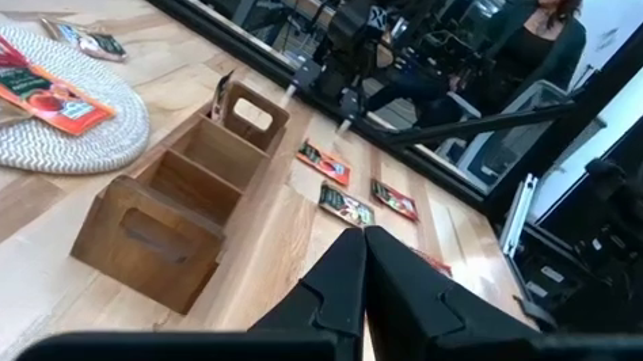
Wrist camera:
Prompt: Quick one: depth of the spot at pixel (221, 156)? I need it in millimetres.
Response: 388

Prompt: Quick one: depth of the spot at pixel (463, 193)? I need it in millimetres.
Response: 790

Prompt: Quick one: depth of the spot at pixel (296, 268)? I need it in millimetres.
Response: 374

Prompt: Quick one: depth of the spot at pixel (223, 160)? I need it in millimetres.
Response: 390

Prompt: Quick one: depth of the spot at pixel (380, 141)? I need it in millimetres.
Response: 764

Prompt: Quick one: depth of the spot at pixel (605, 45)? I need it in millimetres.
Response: 3388

